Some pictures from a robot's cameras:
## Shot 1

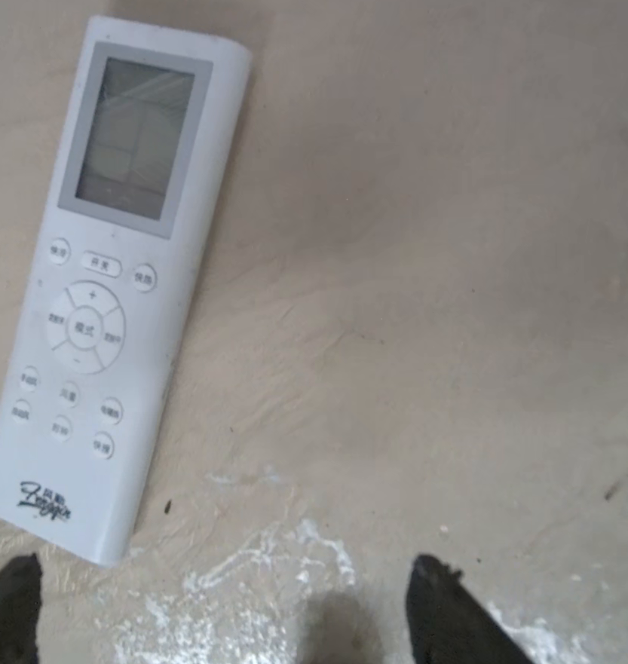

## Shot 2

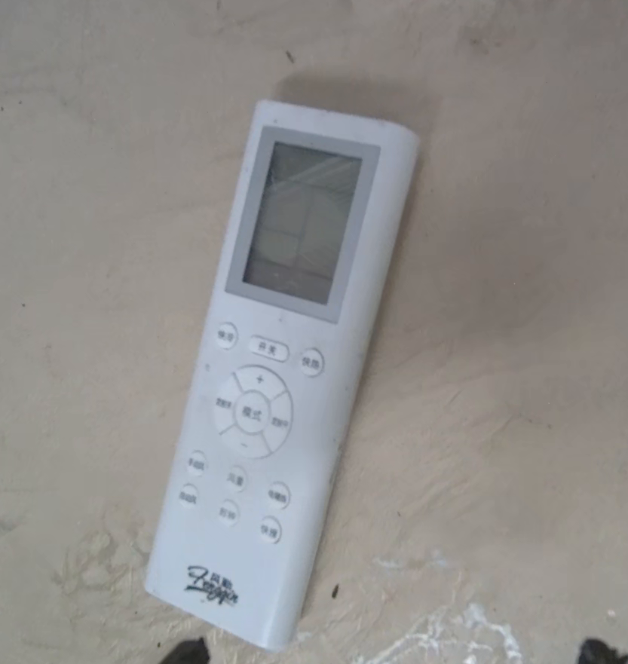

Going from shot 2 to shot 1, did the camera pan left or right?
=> right
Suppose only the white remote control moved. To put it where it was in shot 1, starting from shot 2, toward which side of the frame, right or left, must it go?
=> left
